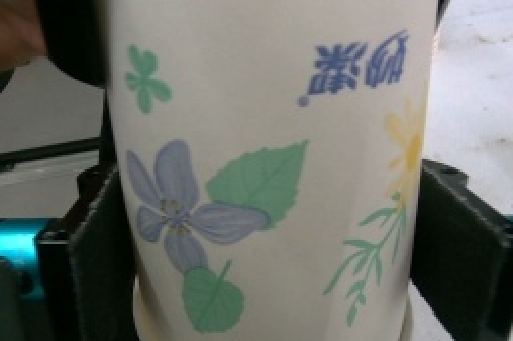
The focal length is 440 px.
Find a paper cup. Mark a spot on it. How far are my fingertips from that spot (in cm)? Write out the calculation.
Where the fingertips would meet: at (266, 239), depth ≈ 11.2 cm
Paper cup: at (269, 85), depth ≈ 6.2 cm
Ahead = object depth − fingertip depth = 6.2 − 11.2 = -5.0 cm
Right of the fingertips ≈ -0.4 cm
Down from the fingertips ≈ -2.5 cm
Straight-line distance = √(ahead² + right² + down²) = √((-5.0)² + (-0.4)² + (-2.5)²) = 5.6 cm
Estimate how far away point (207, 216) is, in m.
0.07
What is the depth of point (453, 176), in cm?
9.2
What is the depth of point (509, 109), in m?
0.29
